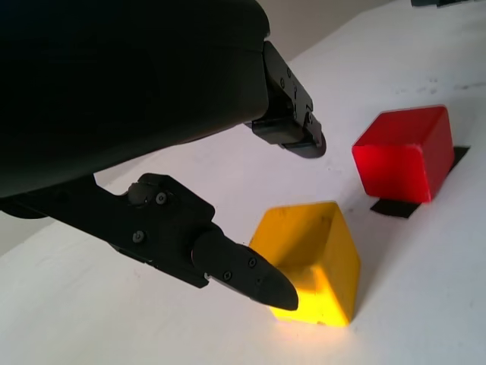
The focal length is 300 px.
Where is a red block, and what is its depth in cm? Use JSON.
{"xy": [404, 153], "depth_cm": 17.7}
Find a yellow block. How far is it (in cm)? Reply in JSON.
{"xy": [304, 239], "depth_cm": 14.6}
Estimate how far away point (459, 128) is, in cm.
23.2
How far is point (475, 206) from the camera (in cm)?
17.3
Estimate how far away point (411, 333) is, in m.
0.144
